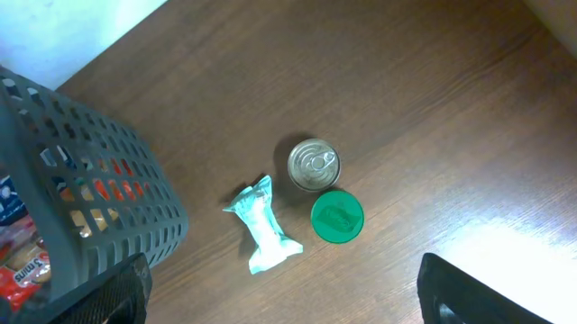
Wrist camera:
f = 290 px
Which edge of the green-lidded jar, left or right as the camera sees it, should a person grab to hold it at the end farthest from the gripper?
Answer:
Right
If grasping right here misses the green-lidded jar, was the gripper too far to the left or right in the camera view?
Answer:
Left
